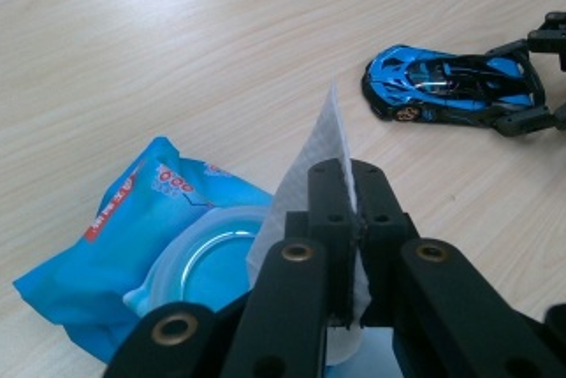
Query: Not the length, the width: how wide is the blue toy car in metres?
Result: Roughly 0.059 m
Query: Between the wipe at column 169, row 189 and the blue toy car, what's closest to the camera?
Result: The wipe
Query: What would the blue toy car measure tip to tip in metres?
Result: Roughly 0.154 m
